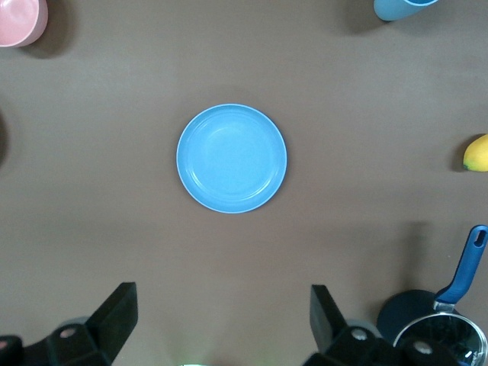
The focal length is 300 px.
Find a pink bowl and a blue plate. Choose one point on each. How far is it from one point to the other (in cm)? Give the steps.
Pink bowl: at (23, 17), depth: about 49.9 cm
Blue plate: at (231, 152), depth: about 54.6 cm
Gap across the image: about 41.8 cm
Depth gap = 54.6 - 49.9 = 4.7 cm
Straight-line distance = sqrt(gap across the image^2 + depth gap^2) = sqrt(41.8^2 + 4.7^2) = 42.1 cm
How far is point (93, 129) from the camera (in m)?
0.55
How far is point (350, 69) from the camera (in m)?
0.51
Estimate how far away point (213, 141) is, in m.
0.54
